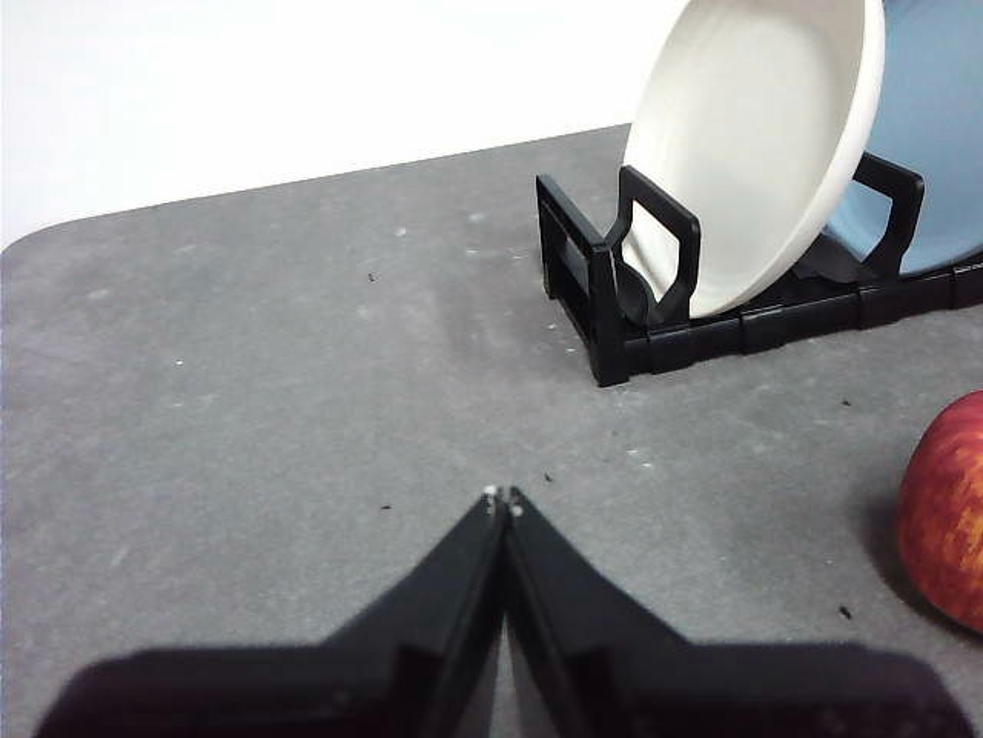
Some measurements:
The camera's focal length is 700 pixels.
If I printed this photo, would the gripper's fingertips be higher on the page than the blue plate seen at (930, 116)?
No.

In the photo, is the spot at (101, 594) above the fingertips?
No.

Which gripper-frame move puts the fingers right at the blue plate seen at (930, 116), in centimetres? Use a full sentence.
To bring the fingertips to the blue plate seen at (930, 116), the gripper must move 24.9 centimetres to the right, 6.8 centimetres up and 32.1 centimetres forward.

